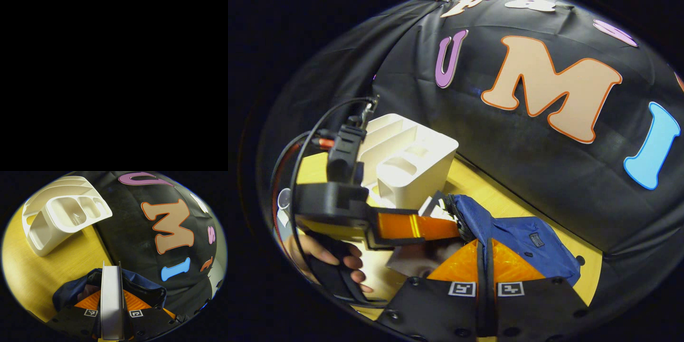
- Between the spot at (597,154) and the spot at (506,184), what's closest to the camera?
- the spot at (597,154)
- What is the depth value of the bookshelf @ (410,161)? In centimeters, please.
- approx. 36.6 cm
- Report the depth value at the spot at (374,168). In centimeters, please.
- approx. 42.1 cm
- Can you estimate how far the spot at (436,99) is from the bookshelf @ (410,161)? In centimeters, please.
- approx. 39.4 cm
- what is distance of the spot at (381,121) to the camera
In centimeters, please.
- approx. 53.2 cm
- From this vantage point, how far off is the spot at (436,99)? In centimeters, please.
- approx. 59.2 cm
